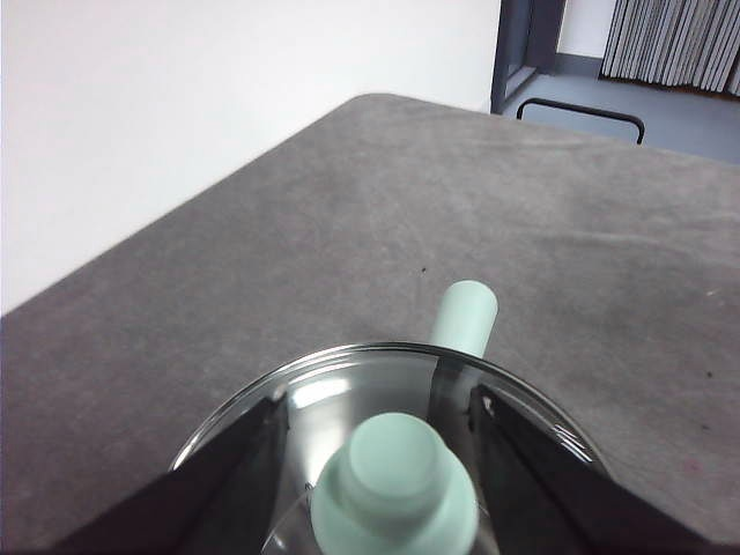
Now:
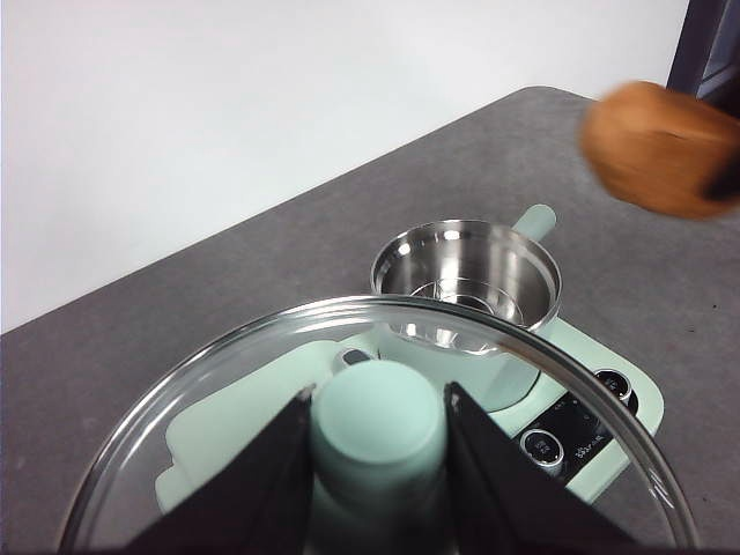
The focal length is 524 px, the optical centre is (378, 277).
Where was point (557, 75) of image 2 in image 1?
[390, 80]
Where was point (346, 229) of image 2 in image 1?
[124, 349]
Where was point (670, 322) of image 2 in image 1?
[667, 417]
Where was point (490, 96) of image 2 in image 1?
[317, 110]
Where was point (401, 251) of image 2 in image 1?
hidden
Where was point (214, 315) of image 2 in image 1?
out of view
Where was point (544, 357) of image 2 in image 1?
moved
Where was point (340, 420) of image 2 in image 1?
moved
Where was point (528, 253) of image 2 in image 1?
hidden
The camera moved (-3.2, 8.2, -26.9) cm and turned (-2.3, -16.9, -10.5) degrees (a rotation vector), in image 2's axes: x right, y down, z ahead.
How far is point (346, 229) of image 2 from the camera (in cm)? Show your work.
Match in image 1: (124, 349)
Lens distortion: small
Corrected for the turn = (124, 349) rotated by (2.3, 16.9, 10.5) degrees = (289, 292)
Disparity in y = 292 - 229 = 63 px
Pixels from centre = 292 - 277 = 15 px
Depth = (focal length * move down - pixels from centre * move ahead) / disparity = (524 * 8.2 - 15 * (-26.9)) / 63 = (4296.8 - (-403.5)) / 63 = 4700.3 / 63 = 74.6 cm
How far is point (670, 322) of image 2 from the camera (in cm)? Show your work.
Match in image 1: (667, 417)
Lens distortion: small
Corrected for the turn = (667, 417) rotated by (2.3, 16.9, 10.5) degrees = (869, 503)
Disparity in x = 869 - 670 = 199 px
Pixels from centre = 869 - 378 = 491 px
Depth = (focal length * move right - pixels from centre * move ahead) / disparity = (524 * (-3.2) - 491 * (-26.9)) / 199 = (-1676.8 - (-13207.9)) / 199 = 11531.1 / 199 = 57.9 cm
